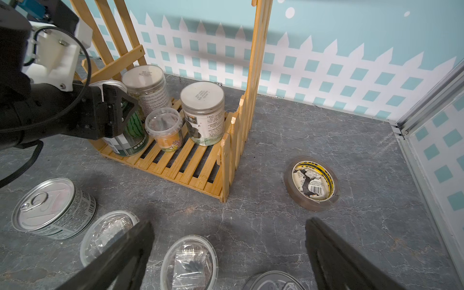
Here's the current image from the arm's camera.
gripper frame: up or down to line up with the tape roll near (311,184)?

Down

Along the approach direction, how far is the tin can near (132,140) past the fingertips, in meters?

0.219 meters

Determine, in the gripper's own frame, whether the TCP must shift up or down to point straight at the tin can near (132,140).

Down

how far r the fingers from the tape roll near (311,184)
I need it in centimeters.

27.8 centimeters

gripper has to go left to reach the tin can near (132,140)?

Yes

